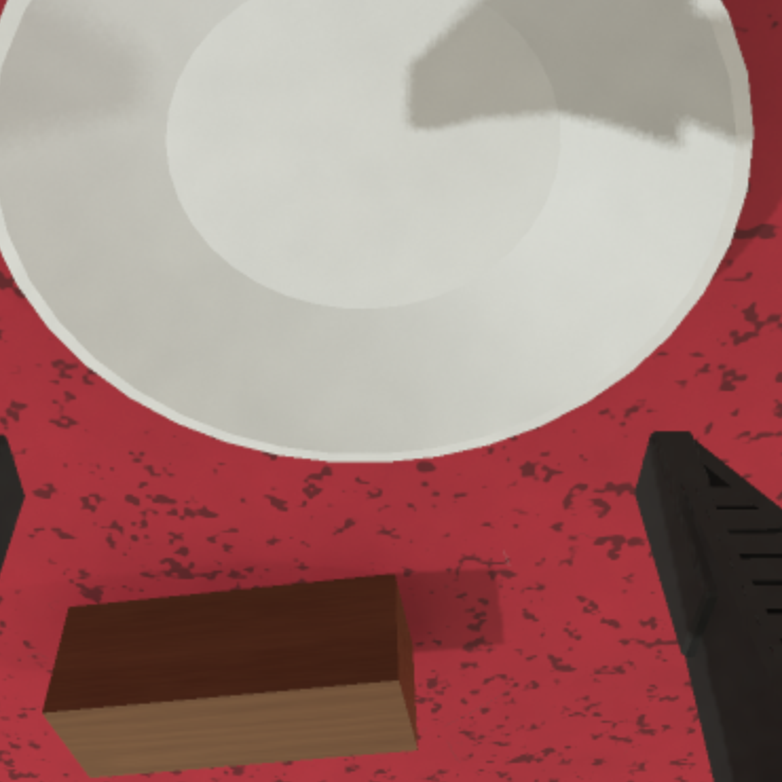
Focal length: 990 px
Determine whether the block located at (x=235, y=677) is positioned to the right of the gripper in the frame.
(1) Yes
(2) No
2
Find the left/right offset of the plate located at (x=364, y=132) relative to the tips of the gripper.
0.6 cm right
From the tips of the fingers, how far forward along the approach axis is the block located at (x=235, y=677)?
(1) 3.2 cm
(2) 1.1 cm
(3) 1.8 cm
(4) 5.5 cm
4
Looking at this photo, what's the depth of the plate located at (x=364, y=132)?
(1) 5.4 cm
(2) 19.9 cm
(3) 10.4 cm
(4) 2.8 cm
2
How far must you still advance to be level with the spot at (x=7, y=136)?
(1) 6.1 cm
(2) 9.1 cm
1
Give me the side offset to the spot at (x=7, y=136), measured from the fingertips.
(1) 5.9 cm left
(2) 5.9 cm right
1
